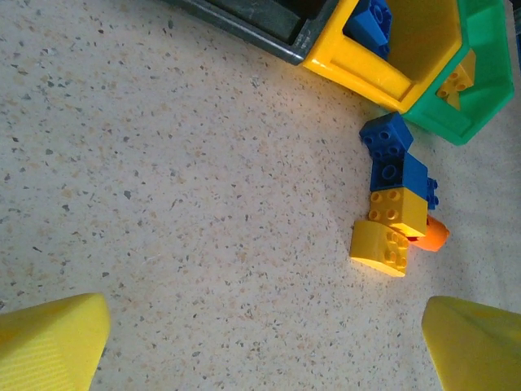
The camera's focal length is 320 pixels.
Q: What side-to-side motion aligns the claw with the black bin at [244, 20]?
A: left by 13mm
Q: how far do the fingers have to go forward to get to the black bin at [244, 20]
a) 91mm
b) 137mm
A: b)
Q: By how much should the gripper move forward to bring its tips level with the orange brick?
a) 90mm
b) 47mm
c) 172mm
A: c)
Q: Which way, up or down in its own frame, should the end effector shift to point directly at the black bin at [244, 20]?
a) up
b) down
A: a)
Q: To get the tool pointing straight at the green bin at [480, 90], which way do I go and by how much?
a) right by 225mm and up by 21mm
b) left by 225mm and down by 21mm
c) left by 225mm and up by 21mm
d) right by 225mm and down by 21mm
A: a)
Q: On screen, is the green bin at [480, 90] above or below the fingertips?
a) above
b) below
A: a)
